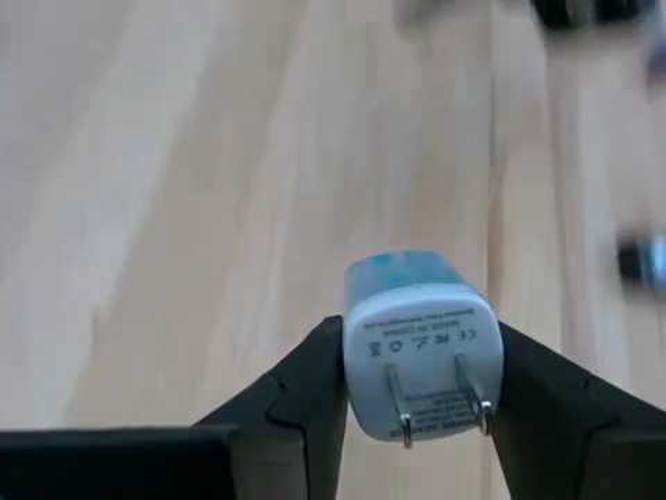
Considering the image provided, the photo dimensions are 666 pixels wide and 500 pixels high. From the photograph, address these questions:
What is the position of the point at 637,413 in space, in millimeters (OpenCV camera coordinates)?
(43, 23, 59)

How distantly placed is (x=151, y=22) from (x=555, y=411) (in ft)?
0.990

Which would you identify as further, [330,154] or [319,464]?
[330,154]

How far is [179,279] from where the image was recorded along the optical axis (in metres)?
0.219

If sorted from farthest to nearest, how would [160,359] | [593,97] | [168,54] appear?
[593,97], [168,54], [160,359]

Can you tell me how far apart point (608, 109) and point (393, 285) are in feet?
1.089

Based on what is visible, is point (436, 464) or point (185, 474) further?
point (436, 464)

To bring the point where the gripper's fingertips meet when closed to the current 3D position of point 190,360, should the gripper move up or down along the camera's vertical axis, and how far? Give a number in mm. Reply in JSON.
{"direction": "down", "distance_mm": 29}

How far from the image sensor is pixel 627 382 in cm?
23.8

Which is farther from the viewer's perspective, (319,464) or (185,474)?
(319,464)

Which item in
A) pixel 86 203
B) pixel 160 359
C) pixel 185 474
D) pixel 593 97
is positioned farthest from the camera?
pixel 593 97

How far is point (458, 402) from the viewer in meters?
0.082

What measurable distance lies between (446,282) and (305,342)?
0.099 feet

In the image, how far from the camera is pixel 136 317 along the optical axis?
209 millimetres

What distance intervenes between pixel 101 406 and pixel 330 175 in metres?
0.157

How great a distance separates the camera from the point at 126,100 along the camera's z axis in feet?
0.832

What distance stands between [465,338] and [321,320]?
14.7cm

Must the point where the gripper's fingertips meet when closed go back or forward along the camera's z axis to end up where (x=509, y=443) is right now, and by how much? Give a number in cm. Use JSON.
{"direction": "back", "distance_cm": 2.7}

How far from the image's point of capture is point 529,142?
11.69 inches

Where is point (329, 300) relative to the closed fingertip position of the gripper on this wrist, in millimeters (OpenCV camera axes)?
(-21, 5, 120)

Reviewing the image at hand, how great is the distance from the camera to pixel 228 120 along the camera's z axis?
0.260 m

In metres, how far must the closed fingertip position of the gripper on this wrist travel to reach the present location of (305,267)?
0.130

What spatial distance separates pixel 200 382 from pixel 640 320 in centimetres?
25.1

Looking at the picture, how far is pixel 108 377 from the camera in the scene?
0.198 meters

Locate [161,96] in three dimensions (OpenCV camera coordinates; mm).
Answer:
(-95, -85, 258)

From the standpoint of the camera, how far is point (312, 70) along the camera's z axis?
287mm

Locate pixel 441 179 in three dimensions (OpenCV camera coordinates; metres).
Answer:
(0.067, -0.043, 0.271)
